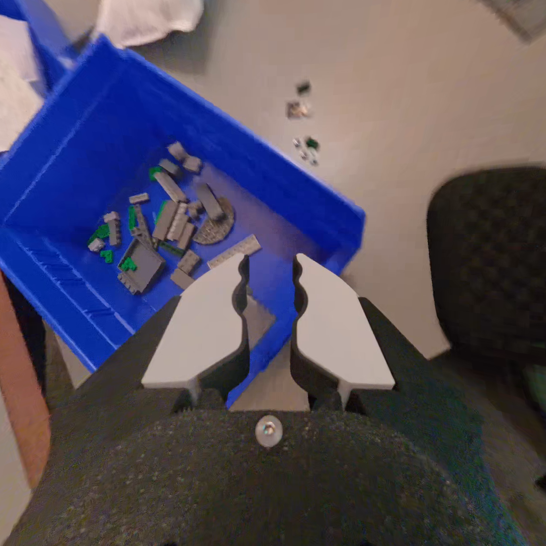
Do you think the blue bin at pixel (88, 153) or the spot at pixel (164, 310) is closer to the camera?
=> the spot at pixel (164, 310)
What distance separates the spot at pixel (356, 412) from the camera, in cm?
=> 6.1 cm
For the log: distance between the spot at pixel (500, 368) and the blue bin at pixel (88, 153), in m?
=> 0.497 m
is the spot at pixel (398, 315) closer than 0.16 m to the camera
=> no
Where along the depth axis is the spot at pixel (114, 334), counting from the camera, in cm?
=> 20.9 cm
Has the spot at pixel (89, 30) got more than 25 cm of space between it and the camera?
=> yes
